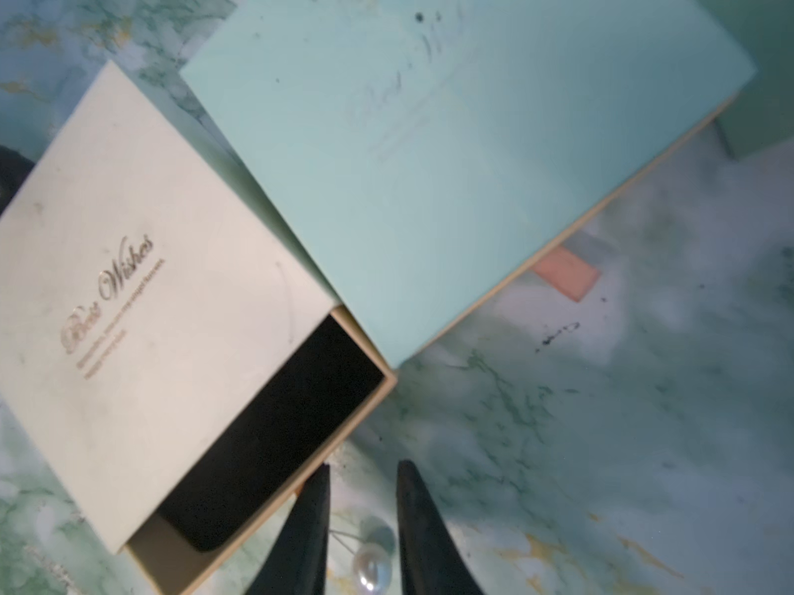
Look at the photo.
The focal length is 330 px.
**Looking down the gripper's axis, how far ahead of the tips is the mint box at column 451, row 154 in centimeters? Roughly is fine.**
2

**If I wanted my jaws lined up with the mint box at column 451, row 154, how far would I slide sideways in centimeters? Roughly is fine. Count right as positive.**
2

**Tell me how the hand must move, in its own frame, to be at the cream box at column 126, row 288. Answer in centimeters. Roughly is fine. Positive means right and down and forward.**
-7, -5, 2

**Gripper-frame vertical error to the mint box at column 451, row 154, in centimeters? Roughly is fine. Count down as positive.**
-8

